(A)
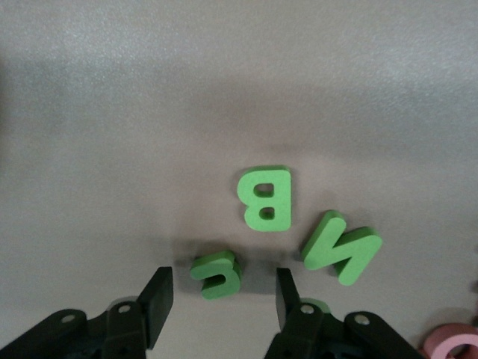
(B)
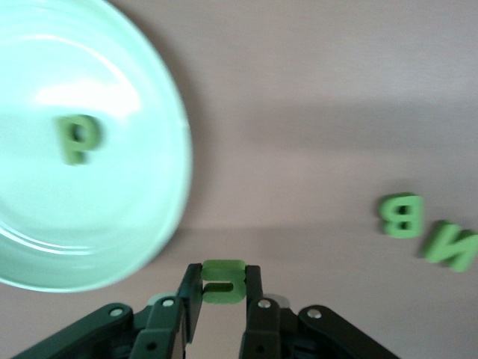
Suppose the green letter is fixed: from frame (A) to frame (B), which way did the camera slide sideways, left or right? Left
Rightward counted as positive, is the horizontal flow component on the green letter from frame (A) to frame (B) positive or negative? Positive
